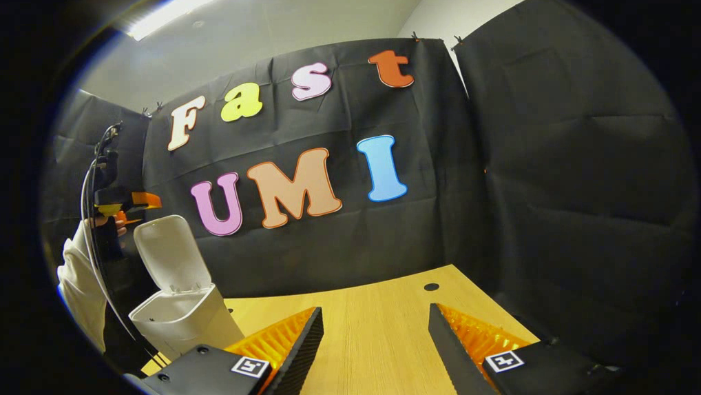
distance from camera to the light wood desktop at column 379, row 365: 0.329 m
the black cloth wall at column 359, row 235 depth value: 0.860 m
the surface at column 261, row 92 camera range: 0.935 m
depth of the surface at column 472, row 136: 0.869 m
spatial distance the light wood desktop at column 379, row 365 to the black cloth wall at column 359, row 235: 0.572 m
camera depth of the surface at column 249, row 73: 0.953 m
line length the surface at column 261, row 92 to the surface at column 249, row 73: 0.208 m
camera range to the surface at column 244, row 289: 0.863 m
